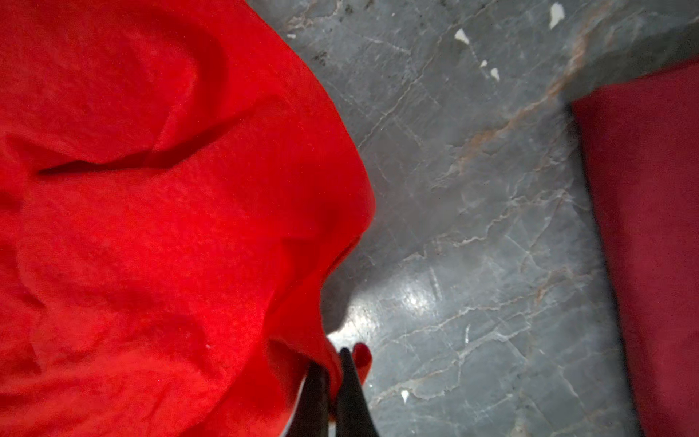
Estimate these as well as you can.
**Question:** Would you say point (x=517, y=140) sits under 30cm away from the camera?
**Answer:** yes

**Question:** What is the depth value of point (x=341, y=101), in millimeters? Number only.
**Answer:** 127

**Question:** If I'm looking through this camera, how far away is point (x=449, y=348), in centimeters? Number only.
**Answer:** 14.3

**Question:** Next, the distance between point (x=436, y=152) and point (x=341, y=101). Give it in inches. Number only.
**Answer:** 2.2

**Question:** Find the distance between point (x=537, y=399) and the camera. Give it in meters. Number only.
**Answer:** 0.147

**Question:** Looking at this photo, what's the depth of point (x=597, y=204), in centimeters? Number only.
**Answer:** 12.6

